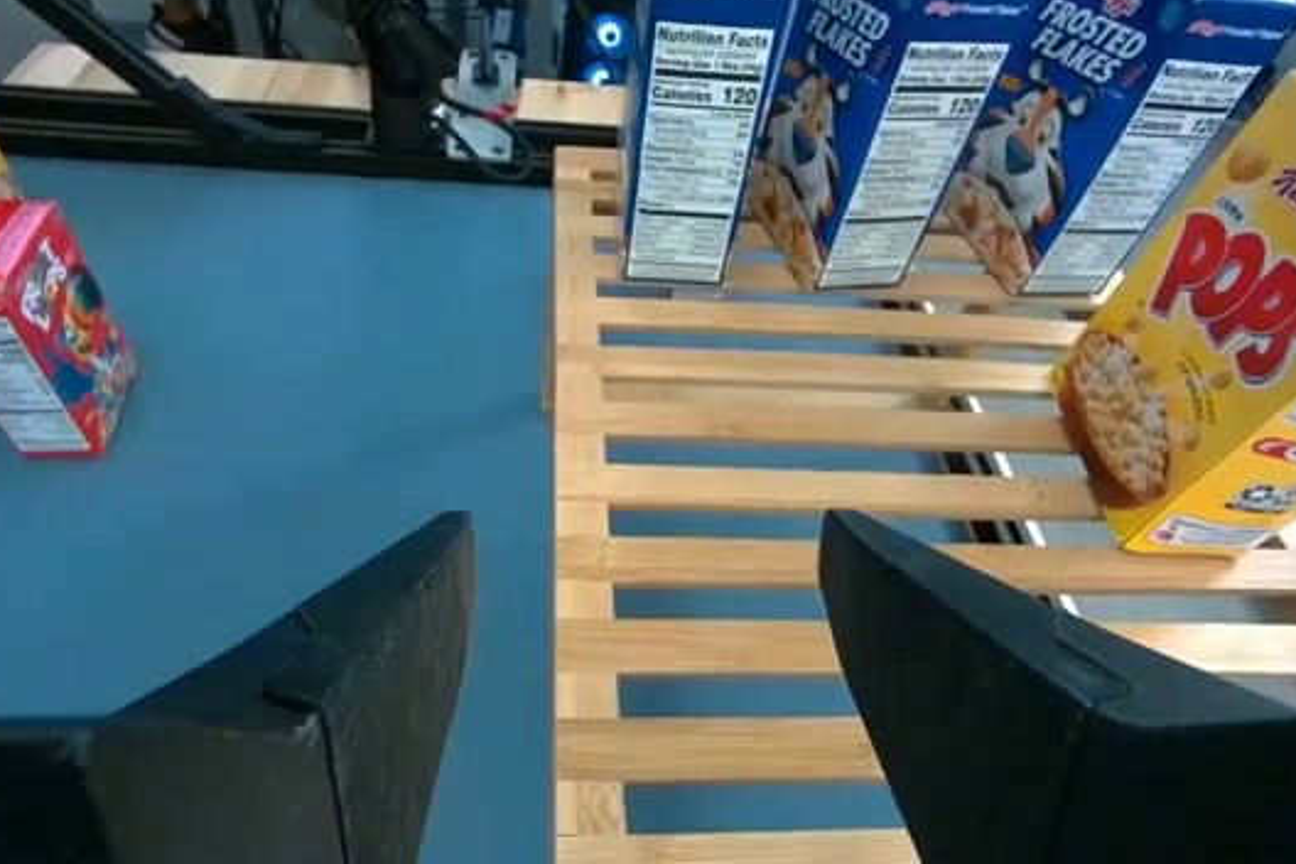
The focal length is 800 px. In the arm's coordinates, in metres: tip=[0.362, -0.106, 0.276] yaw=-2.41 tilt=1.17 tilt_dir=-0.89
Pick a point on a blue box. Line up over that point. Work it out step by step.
Blue box: at (1140, 62)
Going straight down, the gripper lands at: (582, 838)
Gap right in the picture ≈ 0.176 m
Gap up in the picture ≈ 0.208 m
Picture right, in the arm's axes = (cos(yaw), sin(yaw)) = (cos(-2.41), sin(-2.41)) = (-0.744, -0.668)
Picture up, in the arm's axes = (-sin(yaw), cos(yaw)) = (0.668, -0.744)
Move = gap right × picture right + gap up × picture up = 0.176 × (-0.744, -0.668) + 0.208 × (0.668, -0.744) = (0.008, -0.272) m
Goal = tip + move = (0.362, -0.106) + (0.008, -0.272) = (0.370, -0.378) m
Length of the move = √(0.008² + (-0.272)²) = 0.272 m
Already lined up (within 0.02 m)? 0.272 ≥ 0.02, so no
